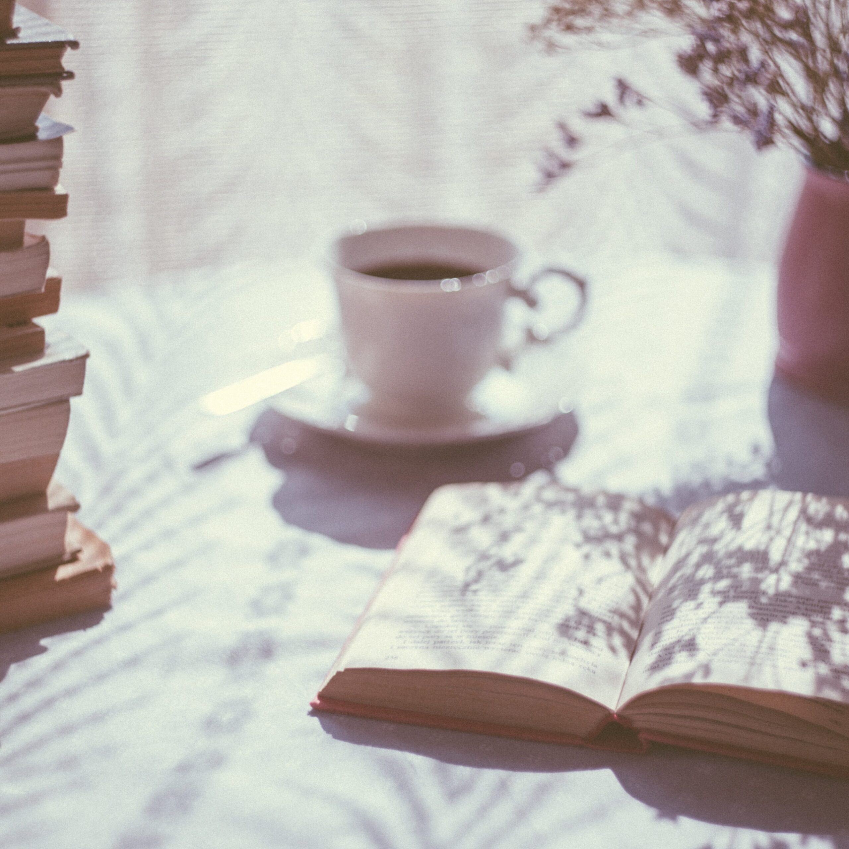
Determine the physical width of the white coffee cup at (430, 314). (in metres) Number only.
0.09
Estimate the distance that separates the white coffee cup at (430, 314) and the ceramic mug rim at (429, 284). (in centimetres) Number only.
2
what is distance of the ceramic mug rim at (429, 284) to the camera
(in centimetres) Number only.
67
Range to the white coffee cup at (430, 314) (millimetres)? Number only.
657
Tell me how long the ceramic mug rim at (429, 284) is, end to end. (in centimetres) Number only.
9
